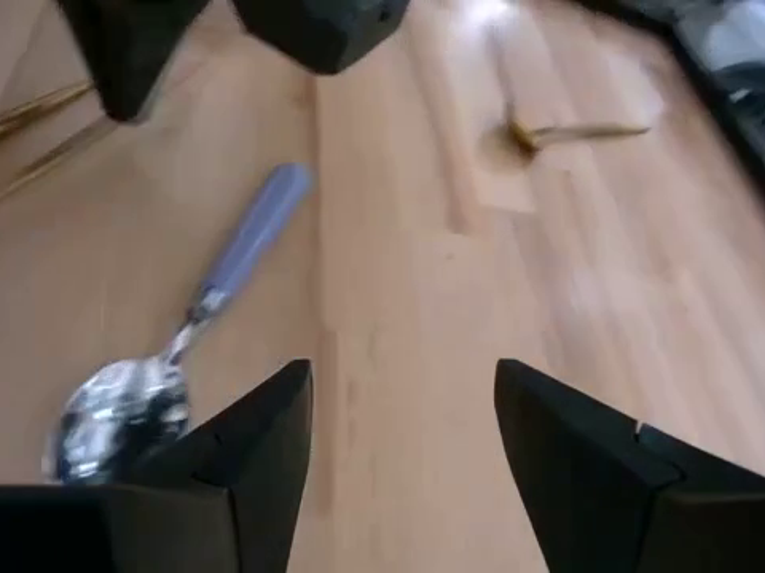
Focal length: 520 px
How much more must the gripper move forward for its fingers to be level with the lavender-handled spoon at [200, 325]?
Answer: 0.08m.
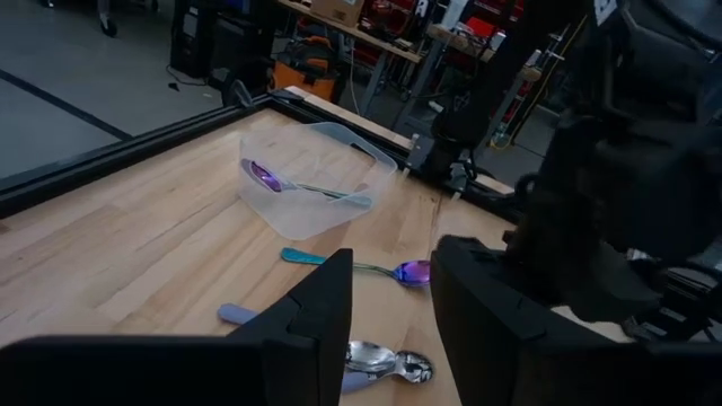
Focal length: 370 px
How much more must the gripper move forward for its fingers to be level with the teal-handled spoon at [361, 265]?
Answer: 0.30m.
